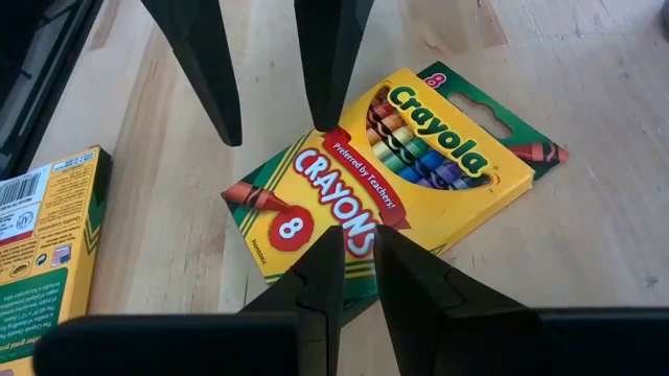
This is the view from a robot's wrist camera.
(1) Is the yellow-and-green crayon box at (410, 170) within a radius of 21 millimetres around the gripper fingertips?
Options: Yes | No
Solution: No
